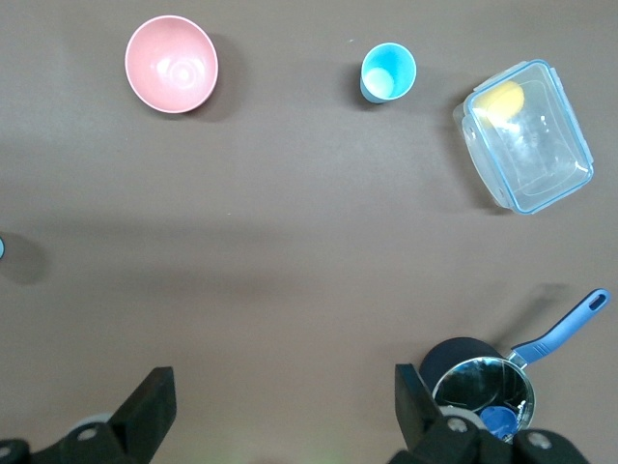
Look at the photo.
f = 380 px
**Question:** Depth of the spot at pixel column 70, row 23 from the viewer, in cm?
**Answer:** Roughly 57.5 centimeters from the viewpoint.

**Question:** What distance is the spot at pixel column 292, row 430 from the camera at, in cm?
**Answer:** The depth is 69.0 centimeters.

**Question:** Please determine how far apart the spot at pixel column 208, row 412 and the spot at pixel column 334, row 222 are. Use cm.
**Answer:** ~41.8 centimeters

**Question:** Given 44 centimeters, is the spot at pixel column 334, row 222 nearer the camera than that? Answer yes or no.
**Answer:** No.

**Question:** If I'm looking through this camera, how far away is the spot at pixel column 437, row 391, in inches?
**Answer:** I'd say 23.6 inches.

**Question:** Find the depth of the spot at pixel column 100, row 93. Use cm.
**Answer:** 59.2 centimeters.

